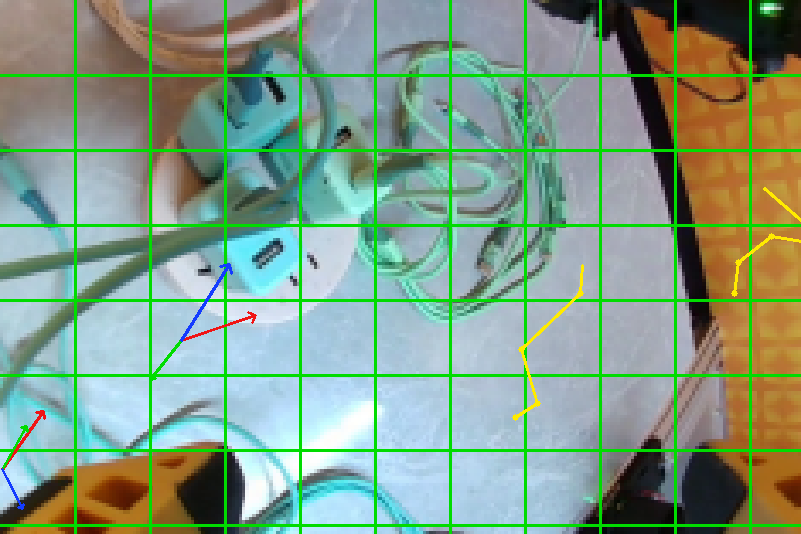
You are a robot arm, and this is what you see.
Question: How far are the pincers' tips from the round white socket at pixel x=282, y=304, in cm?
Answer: 14.3

